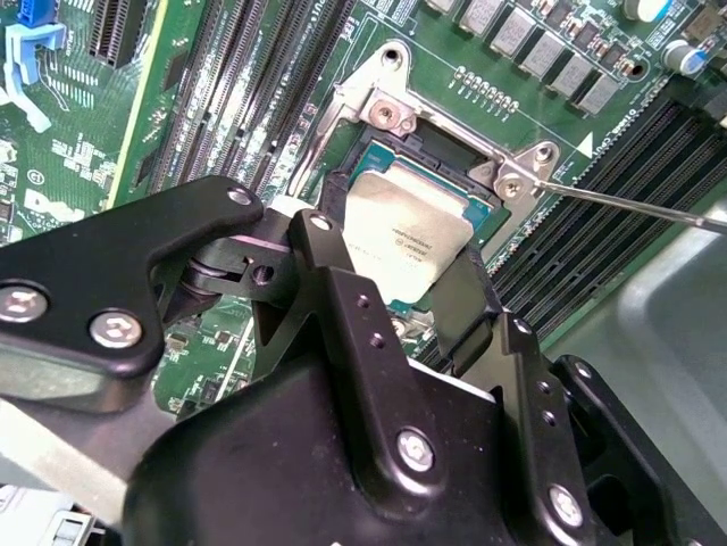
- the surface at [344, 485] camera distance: 60 mm
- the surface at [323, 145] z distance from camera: 137 mm
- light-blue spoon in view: No
